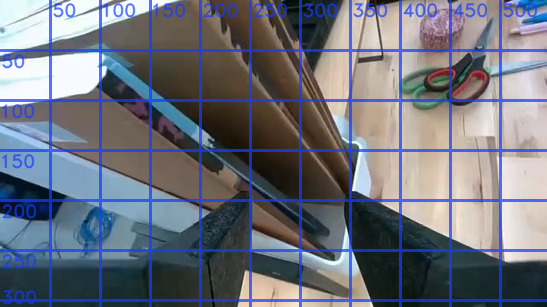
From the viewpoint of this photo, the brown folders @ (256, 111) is 11.7 centimeters away.
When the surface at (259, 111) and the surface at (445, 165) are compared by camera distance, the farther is the surface at (445, 165).
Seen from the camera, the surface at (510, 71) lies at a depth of 39.3 centimeters.
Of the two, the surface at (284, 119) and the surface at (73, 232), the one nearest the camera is the surface at (284, 119).
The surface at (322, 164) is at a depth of 17.1 centimeters.
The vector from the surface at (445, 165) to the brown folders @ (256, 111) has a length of 34.7 centimeters.
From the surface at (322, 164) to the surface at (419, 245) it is 10.8 centimeters.
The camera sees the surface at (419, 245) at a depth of 6.4 centimeters.
